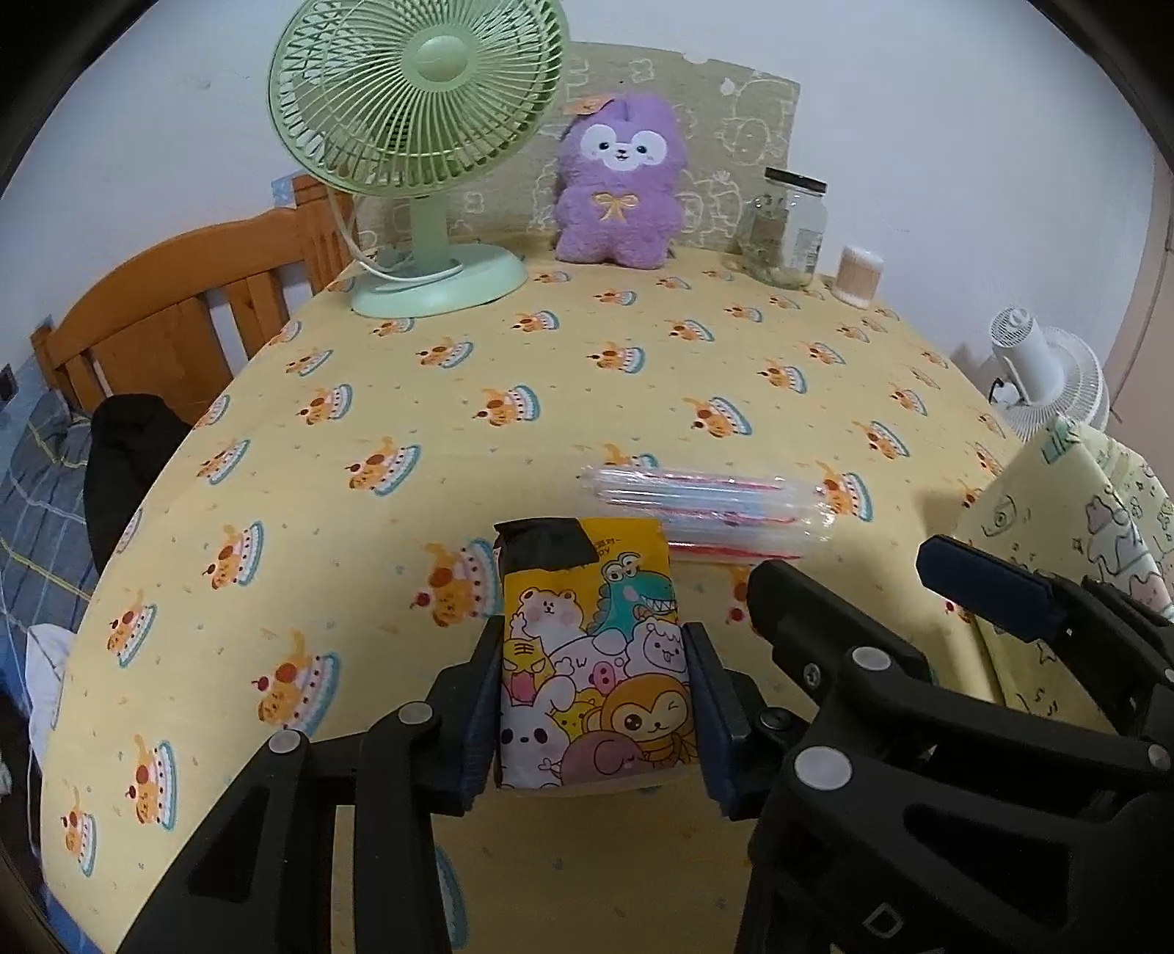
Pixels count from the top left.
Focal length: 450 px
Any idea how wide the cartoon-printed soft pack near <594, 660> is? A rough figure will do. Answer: 4 cm
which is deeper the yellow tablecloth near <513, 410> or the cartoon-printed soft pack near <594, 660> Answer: The yellow tablecloth
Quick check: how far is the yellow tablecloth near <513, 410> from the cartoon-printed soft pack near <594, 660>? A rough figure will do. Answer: 17 cm
